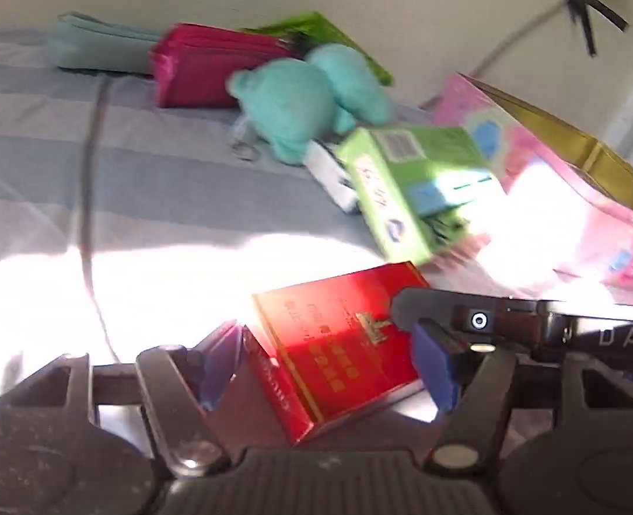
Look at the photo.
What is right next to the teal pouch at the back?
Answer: A dark pink pouch
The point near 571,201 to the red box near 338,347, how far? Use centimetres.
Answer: It's about 24.3 centimeters.
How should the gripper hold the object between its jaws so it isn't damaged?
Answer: Gently, without crushing its sides
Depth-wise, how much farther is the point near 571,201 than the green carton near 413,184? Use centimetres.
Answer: That's about 5.0 centimeters.
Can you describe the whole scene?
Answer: A gripper has its jaws around a red box with gold markings on a striped grey cloth, partly lit by bright sunlight. Behind it are a green carton, a turquoise plush toy, a teal pouch and a dark pink pouch. An open pink container with a gold-coloured inside sits on the right.
